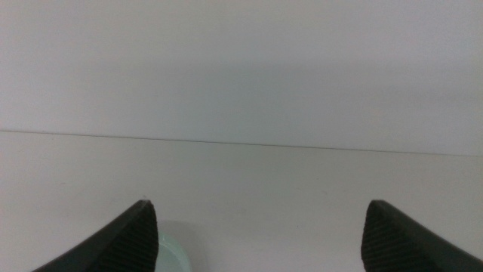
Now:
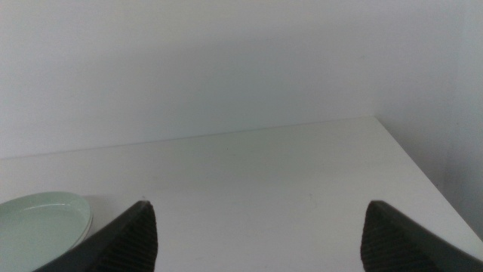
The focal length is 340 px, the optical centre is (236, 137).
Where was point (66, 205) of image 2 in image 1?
[163, 234]
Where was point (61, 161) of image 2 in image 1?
[148, 154]
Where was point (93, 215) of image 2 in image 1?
[191, 256]
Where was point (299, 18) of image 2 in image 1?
[441, 51]
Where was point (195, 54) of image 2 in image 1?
[299, 74]
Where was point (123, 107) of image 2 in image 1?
[210, 112]
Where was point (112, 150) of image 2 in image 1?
[196, 148]
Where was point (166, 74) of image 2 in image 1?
[261, 89]
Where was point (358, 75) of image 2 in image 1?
out of view
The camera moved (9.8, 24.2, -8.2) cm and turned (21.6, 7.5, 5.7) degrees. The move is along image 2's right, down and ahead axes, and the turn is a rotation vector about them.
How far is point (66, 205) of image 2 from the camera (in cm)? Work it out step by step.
Same point in image 1: (163, 234)
Lens distortion: small
Without the rotation = (163, 234) rotated by (-21.6, -7.5, -5.7) degrees = (112, 419)
Disparity in y = 419 - 205 = 214 px
Pixels from centre = 419 - 137 = 282 px
Depth = (focal length · move down - pixels from centre · move ahead) / disparity = (340 · 24.2 - 282 · (-8.2)) / 214 = (8228 - (-2312.4)) / 214 = 10540.4 / 214 = 49.3 cm
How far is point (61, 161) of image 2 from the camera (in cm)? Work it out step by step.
Same point in image 1: (148, 154)
Lens distortion: small
Without the rotation = (148, 154) rotated by (-21.6, -7.5, -5.7) degrees = (95, 309)
Disparity in y = 309 - 161 = 148 px
Pixels from centre = 309 - 137 = 172 px
Depth = (focal length · move down - pixels from centre · move ahead) / disparity = (340 · 24.2 - 172 · (-8.2)) / 148 = (8228 - (-1410.4)) / 148 = 9638.4 / 148 = 65.1 cm
